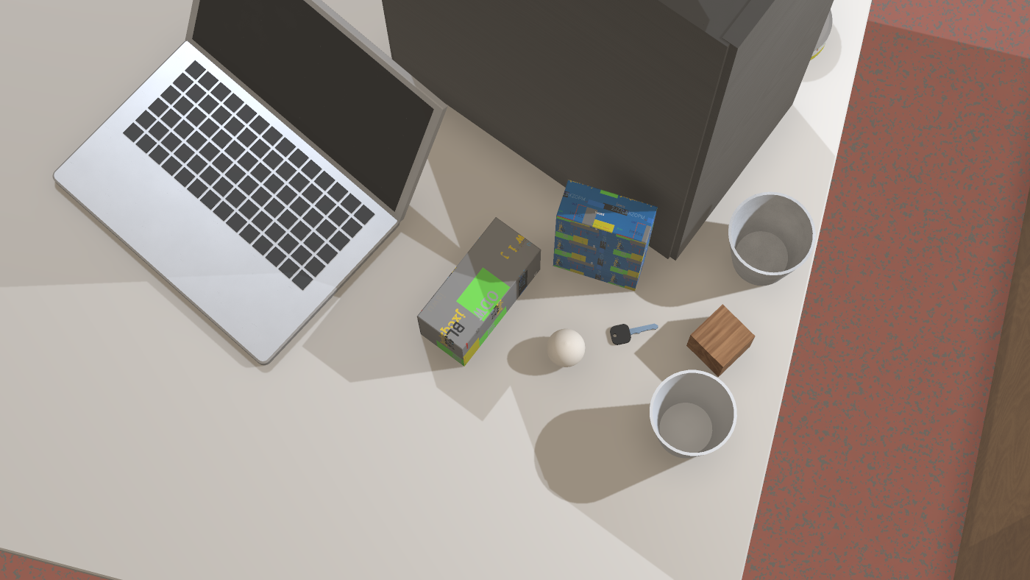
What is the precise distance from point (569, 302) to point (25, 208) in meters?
0.585

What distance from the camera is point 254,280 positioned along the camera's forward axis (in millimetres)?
1910

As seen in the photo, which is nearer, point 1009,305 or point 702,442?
point 702,442

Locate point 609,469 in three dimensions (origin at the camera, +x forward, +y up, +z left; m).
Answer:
(1.869, -0.184, -0.096)

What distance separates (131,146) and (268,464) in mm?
374

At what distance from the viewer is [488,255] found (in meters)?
1.850

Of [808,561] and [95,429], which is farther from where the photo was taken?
[808,561]

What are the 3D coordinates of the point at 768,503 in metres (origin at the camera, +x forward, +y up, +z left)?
(2.479, -0.289, -0.343)

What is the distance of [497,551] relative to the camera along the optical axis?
6.059ft

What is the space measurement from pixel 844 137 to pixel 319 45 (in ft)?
3.369

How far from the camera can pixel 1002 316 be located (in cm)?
254.7

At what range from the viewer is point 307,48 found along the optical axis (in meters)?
1.854

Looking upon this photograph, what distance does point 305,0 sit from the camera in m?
1.812

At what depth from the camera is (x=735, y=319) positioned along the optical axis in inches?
73.31

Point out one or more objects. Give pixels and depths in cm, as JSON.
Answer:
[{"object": "laptop", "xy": [260, 163], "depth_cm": 194.3}, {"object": "cup", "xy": [692, 414], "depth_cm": 188.0}]

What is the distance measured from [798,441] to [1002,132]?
546 mm

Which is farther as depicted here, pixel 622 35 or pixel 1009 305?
pixel 1009 305

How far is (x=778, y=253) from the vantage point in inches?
75.78
